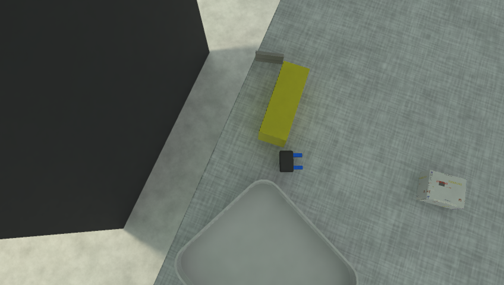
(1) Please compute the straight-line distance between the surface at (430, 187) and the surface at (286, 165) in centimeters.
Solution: 23.8 cm.
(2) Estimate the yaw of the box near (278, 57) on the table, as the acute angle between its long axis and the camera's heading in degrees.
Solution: 83 degrees.
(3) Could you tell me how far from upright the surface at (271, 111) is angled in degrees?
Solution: 90 degrees.
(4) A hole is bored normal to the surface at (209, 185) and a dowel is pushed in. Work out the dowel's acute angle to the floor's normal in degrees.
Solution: 0 degrees.
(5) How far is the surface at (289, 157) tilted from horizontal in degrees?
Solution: 0 degrees.
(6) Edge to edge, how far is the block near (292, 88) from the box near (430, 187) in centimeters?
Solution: 24.3 cm.
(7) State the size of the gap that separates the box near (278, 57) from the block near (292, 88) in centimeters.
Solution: 2.0 cm.
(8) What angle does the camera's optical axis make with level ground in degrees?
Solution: 76 degrees.
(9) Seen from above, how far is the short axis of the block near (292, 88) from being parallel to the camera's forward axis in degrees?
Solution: 71 degrees.
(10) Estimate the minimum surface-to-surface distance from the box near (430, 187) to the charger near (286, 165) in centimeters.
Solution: 20.3 cm.
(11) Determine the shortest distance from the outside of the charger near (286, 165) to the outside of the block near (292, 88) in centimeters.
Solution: 0.8 cm.
